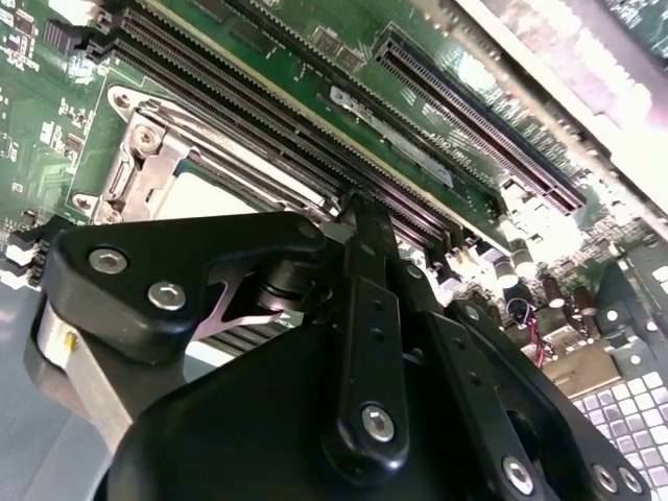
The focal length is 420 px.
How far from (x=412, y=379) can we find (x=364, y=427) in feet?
0.093

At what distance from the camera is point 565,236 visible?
0.543ft

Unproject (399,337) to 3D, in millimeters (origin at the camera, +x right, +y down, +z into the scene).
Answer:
(14, 19, 87)

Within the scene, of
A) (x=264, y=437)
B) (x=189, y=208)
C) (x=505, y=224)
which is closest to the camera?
(x=264, y=437)

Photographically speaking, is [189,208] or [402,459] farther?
[189,208]

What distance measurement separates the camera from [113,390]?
67 millimetres

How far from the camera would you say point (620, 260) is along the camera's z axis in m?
0.170

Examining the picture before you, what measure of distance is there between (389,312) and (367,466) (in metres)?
0.039

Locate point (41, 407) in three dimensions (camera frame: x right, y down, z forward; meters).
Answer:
(-0.127, 0.070, 0.178)

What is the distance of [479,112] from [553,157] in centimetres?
3.8

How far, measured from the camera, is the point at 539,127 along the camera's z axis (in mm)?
136

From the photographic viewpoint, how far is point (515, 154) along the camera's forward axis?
0.132 meters

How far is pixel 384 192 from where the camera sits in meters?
0.153

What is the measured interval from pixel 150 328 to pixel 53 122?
0.402ft

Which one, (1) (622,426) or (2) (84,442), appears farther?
(2) (84,442)

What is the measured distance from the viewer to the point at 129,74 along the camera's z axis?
0.444 ft

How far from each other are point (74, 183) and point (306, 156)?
0.324ft

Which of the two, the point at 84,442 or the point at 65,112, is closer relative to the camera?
the point at 65,112

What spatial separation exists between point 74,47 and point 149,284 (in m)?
0.082

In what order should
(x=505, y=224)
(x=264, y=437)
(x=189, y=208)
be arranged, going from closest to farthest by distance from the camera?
(x=264, y=437) < (x=505, y=224) < (x=189, y=208)

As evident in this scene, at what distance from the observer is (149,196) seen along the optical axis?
161 mm

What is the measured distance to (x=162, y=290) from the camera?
76 mm

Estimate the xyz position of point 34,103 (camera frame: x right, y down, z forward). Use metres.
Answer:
(-0.106, -0.051, 0.145)
